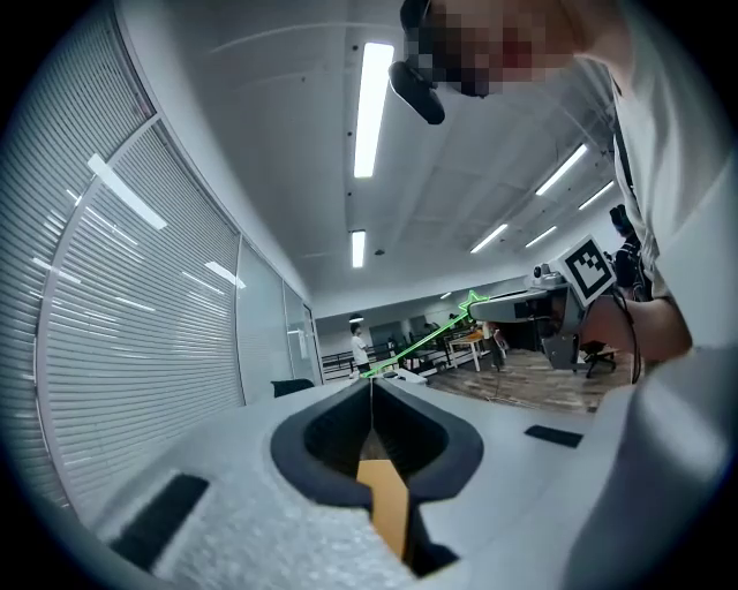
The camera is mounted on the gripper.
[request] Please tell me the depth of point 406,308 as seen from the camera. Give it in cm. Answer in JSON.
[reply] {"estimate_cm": 503.3}
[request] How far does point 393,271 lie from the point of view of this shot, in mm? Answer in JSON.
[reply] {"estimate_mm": 4709}
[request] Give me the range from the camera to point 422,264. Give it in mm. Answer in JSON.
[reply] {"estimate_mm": 4827}
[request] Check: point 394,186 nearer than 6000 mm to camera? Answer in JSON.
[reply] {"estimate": true}
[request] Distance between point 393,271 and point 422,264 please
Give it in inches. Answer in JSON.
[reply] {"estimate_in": 35.2}
